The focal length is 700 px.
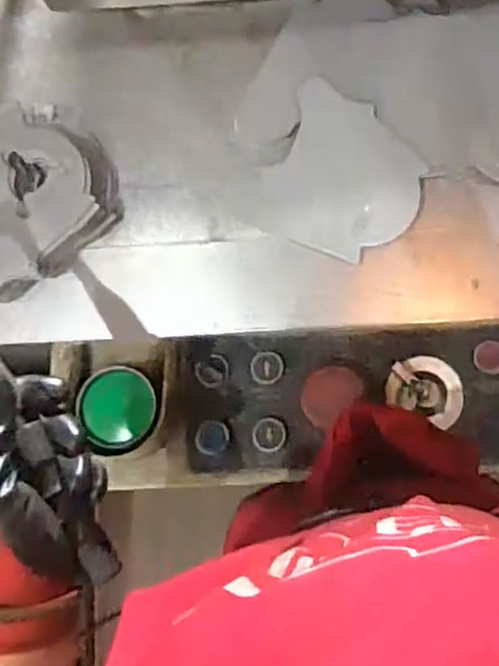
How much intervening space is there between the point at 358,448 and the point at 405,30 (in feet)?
1.094

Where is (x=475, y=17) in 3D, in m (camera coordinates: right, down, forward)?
(0.180, -0.252, 0.528)

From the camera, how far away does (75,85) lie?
1.910 feet

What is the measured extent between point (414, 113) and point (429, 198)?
69 mm

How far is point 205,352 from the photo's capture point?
0.635m

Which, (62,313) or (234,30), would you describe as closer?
(234,30)

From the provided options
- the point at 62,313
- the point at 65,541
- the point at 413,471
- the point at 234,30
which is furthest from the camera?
the point at 62,313

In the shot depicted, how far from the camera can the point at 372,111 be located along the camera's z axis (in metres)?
0.535

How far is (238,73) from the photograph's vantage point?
56.4 cm

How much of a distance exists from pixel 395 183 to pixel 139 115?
0.716 feet

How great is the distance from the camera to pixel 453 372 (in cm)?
61.2

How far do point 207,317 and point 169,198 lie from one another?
10.2 centimetres

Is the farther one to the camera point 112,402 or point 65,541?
point 112,402

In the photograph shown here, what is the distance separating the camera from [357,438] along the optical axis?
514 mm

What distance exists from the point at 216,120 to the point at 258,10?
0.096 metres

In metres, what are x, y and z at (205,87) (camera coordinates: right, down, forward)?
(-0.036, -0.203, 0.571)

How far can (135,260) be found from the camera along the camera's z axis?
22.45 inches

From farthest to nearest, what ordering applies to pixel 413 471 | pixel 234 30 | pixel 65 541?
pixel 234 30, pixel 413 471, pixel 65 541

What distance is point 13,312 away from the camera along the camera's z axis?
59.5 cm

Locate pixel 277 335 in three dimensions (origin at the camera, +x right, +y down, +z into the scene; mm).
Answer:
(27, 1, 636)

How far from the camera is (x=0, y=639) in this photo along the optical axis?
1.291 feet

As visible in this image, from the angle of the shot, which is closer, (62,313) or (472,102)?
(472,102)

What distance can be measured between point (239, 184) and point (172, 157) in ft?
0.193
